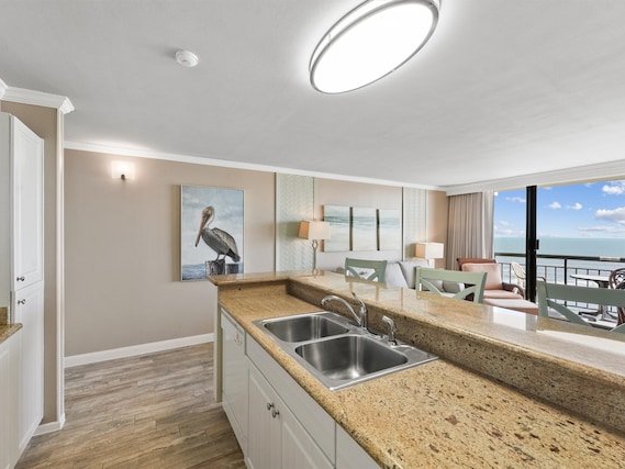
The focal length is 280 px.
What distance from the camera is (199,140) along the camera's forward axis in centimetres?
284

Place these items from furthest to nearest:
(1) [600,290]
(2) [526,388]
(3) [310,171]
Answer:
(3) [310,171]
(1) [600,290]
(2) [526,388]

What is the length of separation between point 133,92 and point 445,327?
2316 millimetres

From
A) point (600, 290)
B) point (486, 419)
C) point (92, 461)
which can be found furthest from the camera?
point (92, 461)

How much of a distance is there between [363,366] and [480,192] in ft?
16.6

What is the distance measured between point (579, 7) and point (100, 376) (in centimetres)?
418

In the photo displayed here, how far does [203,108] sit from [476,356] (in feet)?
7.49

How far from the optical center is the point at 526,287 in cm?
481

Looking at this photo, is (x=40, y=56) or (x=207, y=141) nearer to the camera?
(x=40, y=56)

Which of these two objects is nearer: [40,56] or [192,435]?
[40,56]

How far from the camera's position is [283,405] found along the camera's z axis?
113 cm

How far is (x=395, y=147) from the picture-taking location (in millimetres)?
3133

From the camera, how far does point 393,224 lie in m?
5.20

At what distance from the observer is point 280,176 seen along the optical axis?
13.4 ft

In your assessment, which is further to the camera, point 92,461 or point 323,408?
point 92,461

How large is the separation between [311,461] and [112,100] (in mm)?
2464

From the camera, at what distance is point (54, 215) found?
6.20ft

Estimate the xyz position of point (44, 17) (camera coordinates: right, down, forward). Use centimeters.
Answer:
(-118, -96, 121)

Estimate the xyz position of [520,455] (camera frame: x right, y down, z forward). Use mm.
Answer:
(470, 501, 655)

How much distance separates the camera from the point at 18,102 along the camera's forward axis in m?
1.81

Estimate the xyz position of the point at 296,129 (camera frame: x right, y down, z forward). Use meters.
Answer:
(-0.15, -0.96, 2.57)

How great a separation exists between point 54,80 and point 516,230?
627 cm

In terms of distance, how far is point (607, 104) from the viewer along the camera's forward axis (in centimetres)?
208
